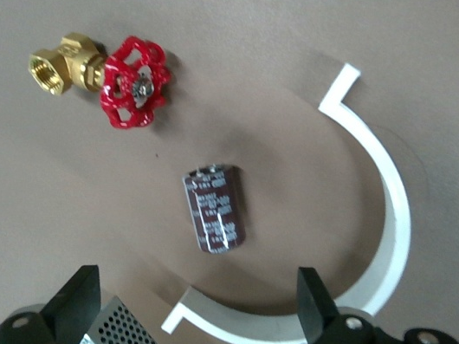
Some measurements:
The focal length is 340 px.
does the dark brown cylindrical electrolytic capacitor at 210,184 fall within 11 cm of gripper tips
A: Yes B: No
A
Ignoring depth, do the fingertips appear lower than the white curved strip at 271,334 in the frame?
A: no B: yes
A
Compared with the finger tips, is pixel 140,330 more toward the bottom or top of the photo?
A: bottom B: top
A
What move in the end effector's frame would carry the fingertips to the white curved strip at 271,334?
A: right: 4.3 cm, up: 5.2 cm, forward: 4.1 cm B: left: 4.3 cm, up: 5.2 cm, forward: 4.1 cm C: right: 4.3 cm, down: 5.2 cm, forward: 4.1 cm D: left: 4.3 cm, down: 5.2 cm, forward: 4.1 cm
C
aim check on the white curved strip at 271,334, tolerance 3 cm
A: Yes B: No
B
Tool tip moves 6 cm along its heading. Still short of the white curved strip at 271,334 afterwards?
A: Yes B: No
B
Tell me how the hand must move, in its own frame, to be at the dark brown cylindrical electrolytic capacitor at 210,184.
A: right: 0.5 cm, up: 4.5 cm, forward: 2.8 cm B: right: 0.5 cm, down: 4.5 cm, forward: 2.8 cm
A
